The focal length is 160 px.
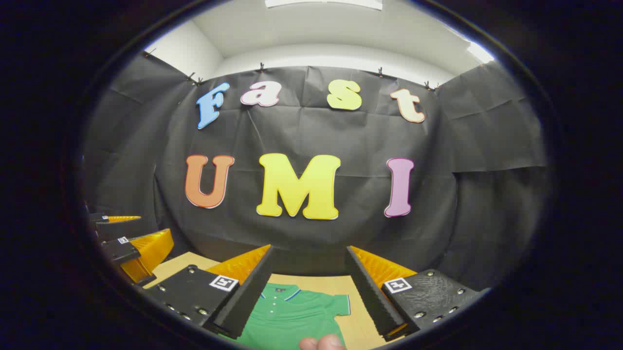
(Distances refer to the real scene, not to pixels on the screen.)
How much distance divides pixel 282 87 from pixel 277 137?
1.266 ft

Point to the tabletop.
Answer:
(357, 316)

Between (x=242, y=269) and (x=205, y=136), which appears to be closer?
(x=242, y=269)

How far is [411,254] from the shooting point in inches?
23.72

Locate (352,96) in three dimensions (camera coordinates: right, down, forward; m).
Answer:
(0.224, -0.533, 0.740)

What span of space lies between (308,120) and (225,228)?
698mm

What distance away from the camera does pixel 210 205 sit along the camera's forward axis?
613 millimetres

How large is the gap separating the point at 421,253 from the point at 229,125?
1264mm

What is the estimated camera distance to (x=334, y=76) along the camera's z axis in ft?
2.50

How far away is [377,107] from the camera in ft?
2.38

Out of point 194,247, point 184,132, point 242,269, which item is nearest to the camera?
point 242,269

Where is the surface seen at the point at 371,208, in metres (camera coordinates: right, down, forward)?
(0.253, 0.142, 0.627)

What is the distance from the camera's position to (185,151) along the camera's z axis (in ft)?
2.09

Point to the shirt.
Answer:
[287,316]

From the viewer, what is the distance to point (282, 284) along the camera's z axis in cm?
52.3

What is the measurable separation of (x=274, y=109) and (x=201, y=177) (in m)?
0.53

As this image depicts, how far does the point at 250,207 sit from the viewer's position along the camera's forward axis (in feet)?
2.06

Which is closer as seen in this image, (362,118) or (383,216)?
(383,216)

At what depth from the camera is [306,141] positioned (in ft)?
2.24
